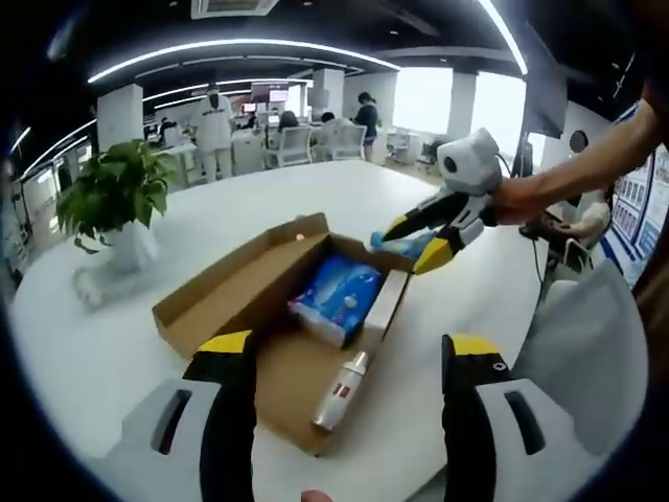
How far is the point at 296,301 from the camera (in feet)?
0.972

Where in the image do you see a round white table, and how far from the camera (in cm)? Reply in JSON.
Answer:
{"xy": [345, 188], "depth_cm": 83.7}

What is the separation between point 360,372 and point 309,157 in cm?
316.9

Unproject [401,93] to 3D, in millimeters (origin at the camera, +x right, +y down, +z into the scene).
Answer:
(1557, -3999, 4852)

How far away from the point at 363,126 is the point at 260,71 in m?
4.654

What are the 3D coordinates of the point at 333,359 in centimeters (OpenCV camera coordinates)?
(-1.4, 15.7, 26.9)

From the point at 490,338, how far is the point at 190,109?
7260 millimetres

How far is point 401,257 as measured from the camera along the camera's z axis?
13.22 inches

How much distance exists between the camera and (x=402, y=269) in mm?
340

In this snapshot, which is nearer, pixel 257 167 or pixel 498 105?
pixel 257 167

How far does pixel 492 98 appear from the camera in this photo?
330.1 cm

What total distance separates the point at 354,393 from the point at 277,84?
3749mm

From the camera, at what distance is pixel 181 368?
0.215 m

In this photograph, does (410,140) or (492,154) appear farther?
(410,140)

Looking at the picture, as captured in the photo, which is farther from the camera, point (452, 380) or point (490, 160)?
point (490, 160)

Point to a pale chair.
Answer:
(585, 335)

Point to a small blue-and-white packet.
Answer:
(404,248)

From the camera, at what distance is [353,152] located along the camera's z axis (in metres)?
3.088

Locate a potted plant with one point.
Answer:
[110,199]

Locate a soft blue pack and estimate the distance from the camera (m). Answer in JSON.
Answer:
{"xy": [337, 294], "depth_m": 0.306}

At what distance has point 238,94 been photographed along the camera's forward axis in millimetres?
4915

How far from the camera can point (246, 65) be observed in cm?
402.5

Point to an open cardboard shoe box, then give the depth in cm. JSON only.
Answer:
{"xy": [224, 294], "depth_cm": 29.3}
